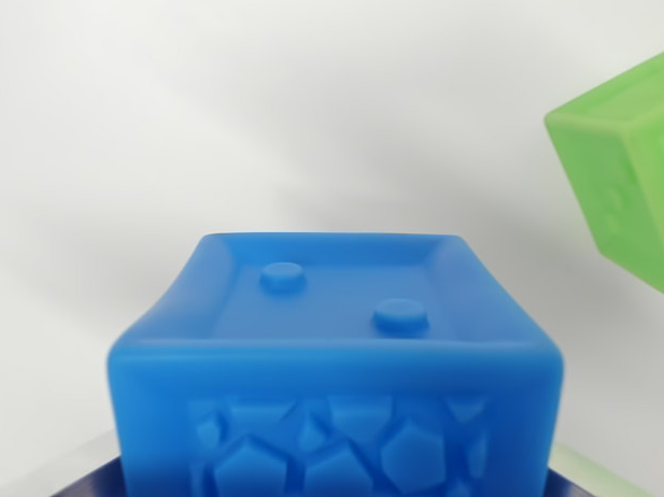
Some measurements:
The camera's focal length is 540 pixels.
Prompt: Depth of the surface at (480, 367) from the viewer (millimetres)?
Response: 68 millimetres.

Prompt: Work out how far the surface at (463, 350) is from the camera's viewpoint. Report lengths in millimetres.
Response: 68 millimetres.

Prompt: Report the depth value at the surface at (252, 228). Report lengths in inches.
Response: 7.5 inches.

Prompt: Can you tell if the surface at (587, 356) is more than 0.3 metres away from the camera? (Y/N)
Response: N.

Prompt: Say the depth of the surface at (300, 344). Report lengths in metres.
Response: 0.069 metres.

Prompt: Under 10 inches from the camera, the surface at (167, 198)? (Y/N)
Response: Y.

